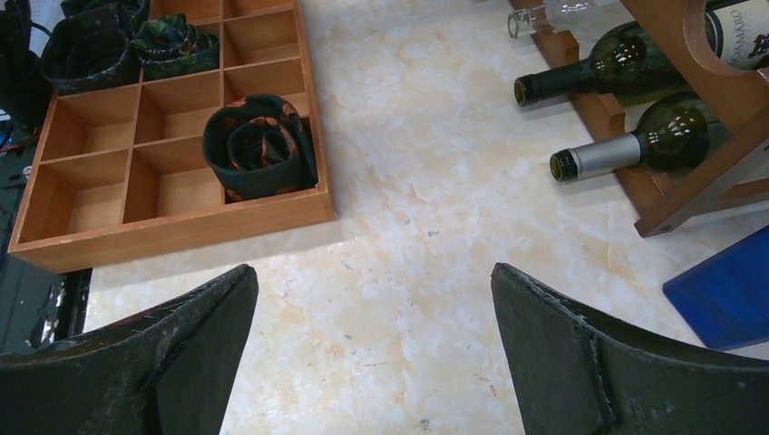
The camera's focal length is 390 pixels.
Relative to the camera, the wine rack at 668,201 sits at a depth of 12 inches.
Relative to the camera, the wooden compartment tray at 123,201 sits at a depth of 13 inches.
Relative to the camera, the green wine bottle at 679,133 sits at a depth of 13 inches.
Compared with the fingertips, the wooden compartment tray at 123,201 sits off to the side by 9 inches left.
